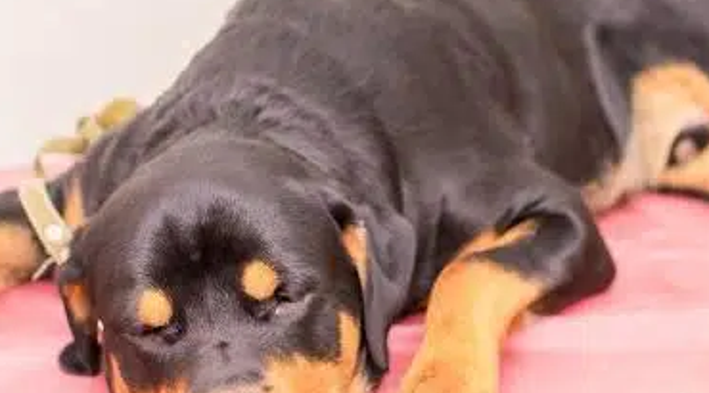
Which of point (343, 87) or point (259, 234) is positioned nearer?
point (259, 234)

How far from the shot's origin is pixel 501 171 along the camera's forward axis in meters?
1.68

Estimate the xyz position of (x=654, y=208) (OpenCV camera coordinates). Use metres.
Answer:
(0.43, 0.02, 2.06)

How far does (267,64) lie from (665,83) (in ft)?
2.27

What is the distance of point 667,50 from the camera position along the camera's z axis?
6.88 feet

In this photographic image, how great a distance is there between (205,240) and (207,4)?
115 centimetres

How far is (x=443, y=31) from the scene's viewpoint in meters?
1.82

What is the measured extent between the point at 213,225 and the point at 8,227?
47 cm

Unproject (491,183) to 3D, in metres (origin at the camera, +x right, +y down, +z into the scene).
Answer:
(0.16, -0.02, 1.66)

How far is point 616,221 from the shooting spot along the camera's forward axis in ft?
6.54

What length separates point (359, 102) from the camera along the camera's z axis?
65.4 inches

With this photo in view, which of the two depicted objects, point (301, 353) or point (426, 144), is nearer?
point (301, 353)

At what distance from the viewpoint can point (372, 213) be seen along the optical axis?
1.47 metres

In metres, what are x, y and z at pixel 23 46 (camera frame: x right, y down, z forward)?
(-0.51, -0.23, 2.26)

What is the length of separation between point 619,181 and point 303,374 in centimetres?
88

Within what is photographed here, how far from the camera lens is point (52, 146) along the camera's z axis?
1846 millimetres

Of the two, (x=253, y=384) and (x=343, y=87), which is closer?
(x=253, y=384)

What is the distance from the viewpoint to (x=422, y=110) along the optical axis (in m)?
1.70

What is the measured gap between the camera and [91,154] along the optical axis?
1724 mm

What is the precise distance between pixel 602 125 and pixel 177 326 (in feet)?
2.94

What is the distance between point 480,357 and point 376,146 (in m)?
0.33
